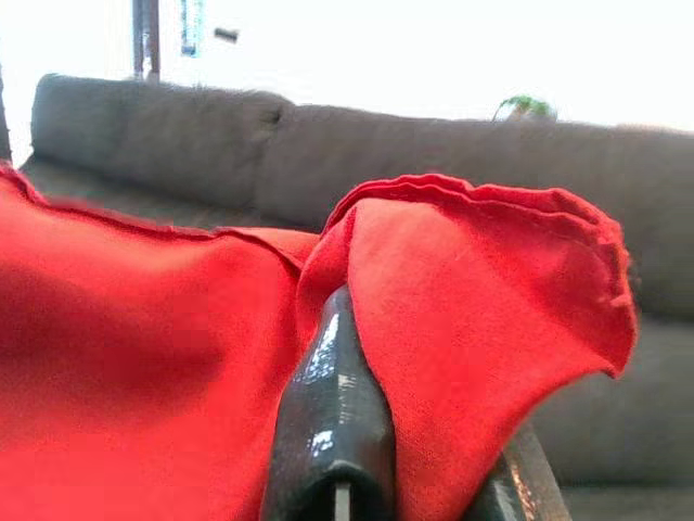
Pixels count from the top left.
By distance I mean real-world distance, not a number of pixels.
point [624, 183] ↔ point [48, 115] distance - 103.7 cm
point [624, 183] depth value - 49.3 cm
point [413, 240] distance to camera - 7.1 cm
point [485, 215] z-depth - 7.5 cm
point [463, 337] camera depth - 6.2 cm
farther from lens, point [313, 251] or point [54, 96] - point [54, 96]
